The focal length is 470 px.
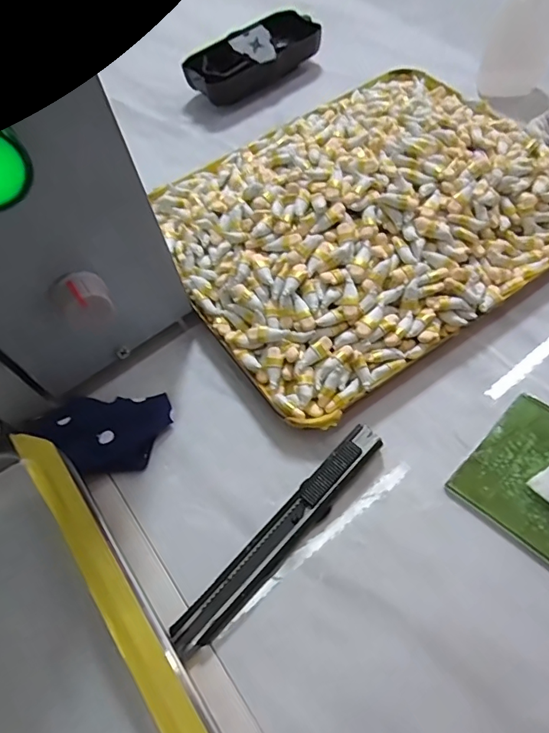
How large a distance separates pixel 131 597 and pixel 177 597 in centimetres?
2.4

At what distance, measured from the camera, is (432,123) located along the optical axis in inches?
11.38

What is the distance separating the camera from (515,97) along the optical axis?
1.169 ft

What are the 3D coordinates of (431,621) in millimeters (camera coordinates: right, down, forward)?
(65, 105, 194)

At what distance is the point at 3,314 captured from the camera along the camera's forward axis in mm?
200

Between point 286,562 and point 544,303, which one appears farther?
point 544,303

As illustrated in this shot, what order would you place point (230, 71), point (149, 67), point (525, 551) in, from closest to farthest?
point (525, 551), point (230, 71), point (149, 67)

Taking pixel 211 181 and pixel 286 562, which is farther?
pixel 211 181

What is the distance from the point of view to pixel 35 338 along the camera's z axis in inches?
8.52

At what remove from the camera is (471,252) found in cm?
26.5

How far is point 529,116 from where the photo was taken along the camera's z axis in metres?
0.359

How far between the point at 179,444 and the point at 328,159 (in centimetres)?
18.9

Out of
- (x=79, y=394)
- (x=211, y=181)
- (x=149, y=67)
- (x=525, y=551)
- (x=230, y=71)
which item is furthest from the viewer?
(x=149, y=67)

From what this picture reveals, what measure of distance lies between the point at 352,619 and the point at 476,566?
58mm

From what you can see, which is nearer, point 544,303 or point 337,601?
point 337,601

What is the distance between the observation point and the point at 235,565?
206 mm

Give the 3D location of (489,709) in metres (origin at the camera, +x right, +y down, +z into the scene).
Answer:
(0.082, 0.130, 0.177)

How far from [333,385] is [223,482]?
72 millimetres

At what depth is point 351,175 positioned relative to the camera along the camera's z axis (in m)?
0.269

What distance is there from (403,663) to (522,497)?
8.7cm

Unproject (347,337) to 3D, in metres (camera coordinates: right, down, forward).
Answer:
(0.038, -0.015, 0.241)

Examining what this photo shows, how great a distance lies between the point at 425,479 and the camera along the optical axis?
22.1cm

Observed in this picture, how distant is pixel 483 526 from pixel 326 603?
78mm
